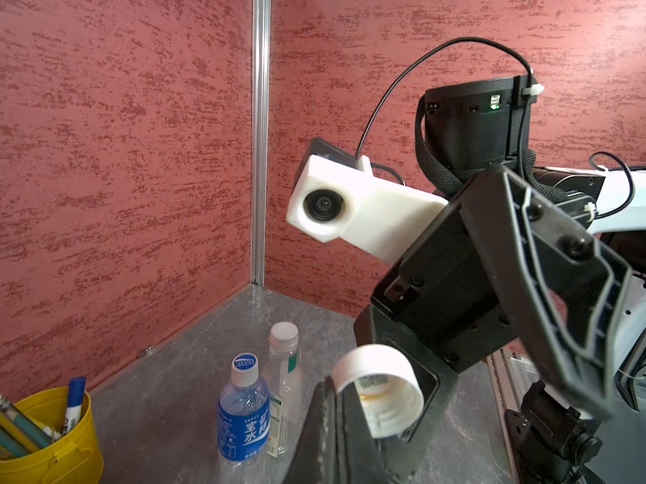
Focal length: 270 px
- depth to the blue-labelled bottle seen at (x=244, y=415): 12.5 inches
- shallower of the point at (x=303, y=92) and the point at (x=414, y=326): The point at (x=414, y=326)
- camera-to-point at (x=42, y=271) distance: 17.0 inches
- the point at (x=481, y=128) distance to camera: 6.8 inches
- estimated depth of the point at (x=504, y=197): 3.9 inches
